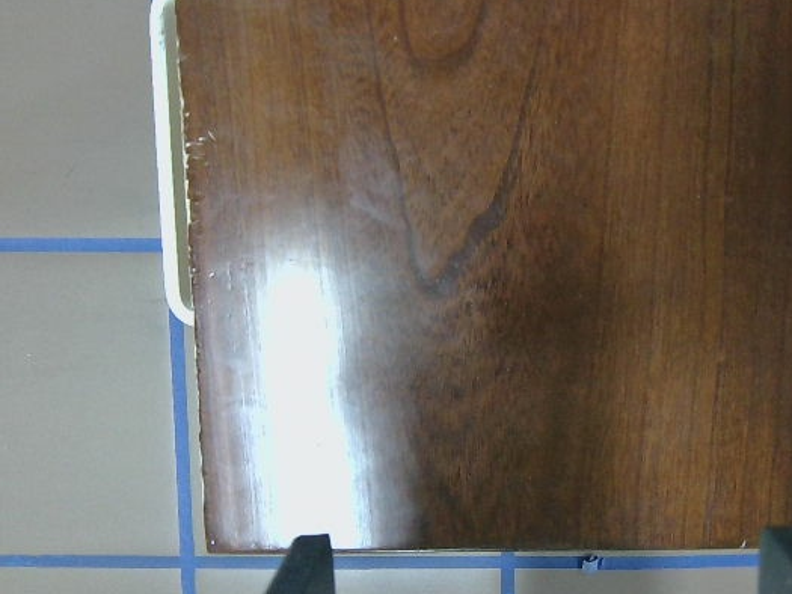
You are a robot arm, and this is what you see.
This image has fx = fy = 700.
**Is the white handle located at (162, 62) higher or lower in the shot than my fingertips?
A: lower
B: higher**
B

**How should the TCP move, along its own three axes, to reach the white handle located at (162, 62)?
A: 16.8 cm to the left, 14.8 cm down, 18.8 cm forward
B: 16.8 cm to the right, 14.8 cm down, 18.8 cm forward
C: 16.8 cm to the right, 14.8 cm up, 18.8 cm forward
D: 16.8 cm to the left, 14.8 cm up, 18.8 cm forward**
D

